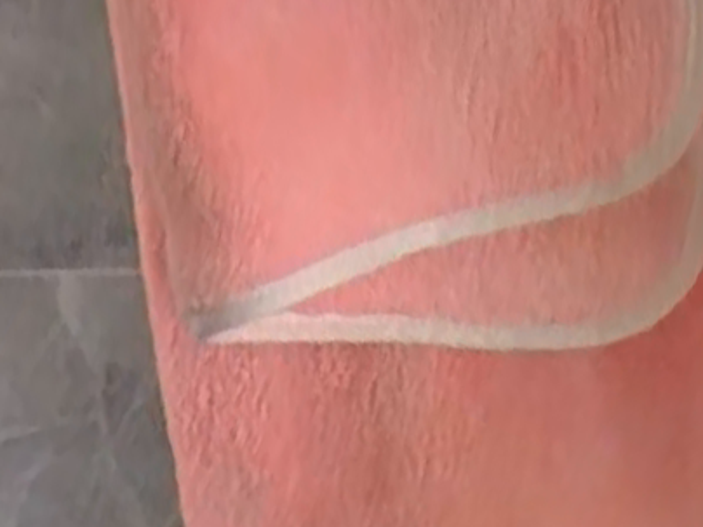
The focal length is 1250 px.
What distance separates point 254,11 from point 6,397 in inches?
12.01

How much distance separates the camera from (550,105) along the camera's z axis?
306mm

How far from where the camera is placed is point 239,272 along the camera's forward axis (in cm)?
25.8

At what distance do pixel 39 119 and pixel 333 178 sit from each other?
9.60 inches

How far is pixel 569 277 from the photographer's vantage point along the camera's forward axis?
311 mm

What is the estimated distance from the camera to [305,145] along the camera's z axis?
27.4 cm

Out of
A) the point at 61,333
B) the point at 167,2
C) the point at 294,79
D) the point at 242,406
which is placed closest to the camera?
the point at 167,2

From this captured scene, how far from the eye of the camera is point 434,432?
35.2 centimetres

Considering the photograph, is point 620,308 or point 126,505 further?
point 126,505

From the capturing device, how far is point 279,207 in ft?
0.867

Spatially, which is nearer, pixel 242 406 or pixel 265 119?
pixel 265 119

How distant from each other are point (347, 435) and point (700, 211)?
12.3 cm

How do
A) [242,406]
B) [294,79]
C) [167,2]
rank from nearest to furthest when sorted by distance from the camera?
1. [167,2]
2. [294,79]
3. [242,406]

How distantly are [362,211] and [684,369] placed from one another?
0.432 feet

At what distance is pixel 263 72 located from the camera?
278mm

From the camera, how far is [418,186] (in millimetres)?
293

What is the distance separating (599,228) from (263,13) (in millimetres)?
97

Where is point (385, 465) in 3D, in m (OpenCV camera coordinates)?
(0.010, 0.058, 0.360)

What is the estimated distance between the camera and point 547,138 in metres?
0.304

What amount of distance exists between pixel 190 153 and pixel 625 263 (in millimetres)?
114

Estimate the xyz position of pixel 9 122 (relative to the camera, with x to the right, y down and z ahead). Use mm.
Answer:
(-132, -54, 485)

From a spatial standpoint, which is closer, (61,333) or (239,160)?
(239,160)

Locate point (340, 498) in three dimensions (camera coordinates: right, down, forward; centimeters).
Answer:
(-0.3, 6.9, 36.7)
